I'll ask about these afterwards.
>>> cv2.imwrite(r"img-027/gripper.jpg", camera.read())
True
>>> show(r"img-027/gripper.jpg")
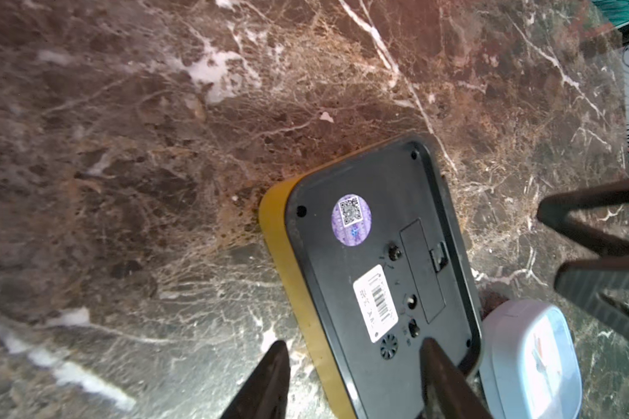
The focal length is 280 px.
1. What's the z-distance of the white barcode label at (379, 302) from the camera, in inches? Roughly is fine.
6 inches
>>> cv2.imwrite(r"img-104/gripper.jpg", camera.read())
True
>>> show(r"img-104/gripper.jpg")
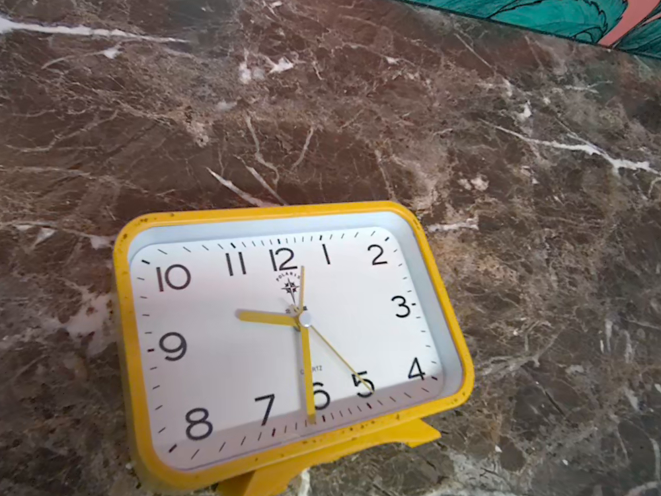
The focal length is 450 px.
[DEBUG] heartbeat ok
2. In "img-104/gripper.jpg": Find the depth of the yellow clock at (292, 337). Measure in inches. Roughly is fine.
7 inches
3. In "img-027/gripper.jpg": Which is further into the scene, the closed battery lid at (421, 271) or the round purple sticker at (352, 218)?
the closed battery lid
